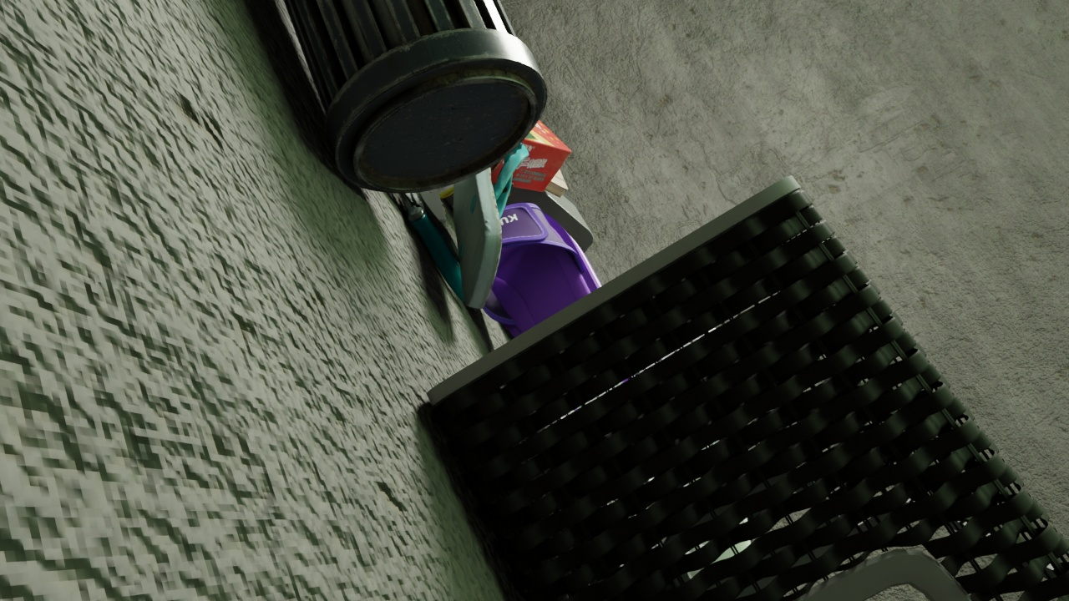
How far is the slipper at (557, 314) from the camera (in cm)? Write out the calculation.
Edges: (520, 203), (441, 400)
Real size across the view ≈ 19.1 cm
Apparent size = sqrt((520 - 441)^2 + (400 - 203)^2) = 212 px
Focal length ≈ 770 px
Depth = focal length * real size / apparent size = 770 * 19.1 / 212 = 69.4 cm
